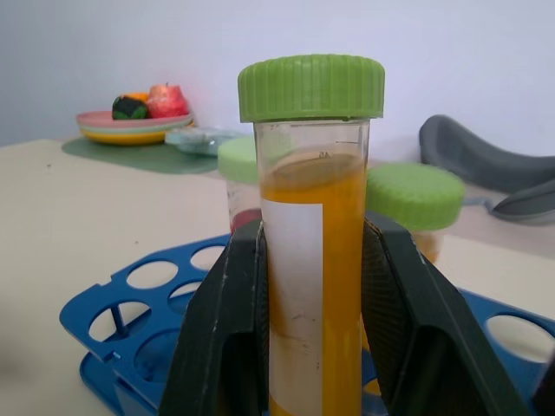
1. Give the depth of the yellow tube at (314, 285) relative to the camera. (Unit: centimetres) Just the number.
7.6
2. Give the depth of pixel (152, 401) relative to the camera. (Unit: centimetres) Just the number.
11.3
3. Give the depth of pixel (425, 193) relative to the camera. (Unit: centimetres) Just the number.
11.1
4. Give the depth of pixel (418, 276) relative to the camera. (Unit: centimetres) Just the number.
6.3
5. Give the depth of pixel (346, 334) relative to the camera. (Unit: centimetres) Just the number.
8.1
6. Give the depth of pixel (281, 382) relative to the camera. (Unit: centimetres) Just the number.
8.7
